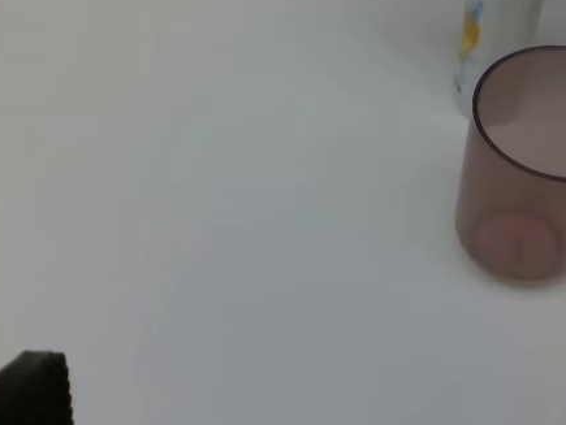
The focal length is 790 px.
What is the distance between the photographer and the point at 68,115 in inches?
18.09

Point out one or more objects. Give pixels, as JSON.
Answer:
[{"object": "mauve cup", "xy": [554, 165]}]

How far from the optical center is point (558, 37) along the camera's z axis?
0.47 metres

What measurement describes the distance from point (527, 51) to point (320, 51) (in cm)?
16.4

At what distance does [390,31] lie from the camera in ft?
1.58

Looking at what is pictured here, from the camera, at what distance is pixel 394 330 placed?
1.219 feet

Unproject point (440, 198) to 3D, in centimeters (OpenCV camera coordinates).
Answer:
(8.2, -0.7, 41.1)

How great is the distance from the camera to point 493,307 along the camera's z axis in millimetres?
374

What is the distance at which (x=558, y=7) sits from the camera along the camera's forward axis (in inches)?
19.02

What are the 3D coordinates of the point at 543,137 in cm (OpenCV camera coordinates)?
(12.3, -3.6, 37.2)

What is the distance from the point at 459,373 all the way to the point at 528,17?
0.18 meters

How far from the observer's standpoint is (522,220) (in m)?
0.34

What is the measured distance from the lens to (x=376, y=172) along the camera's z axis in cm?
42.3

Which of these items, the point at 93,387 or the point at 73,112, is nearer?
the point at 93,387

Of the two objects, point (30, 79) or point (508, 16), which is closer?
point (508, 16)

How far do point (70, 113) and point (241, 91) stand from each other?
9.9 centimetres
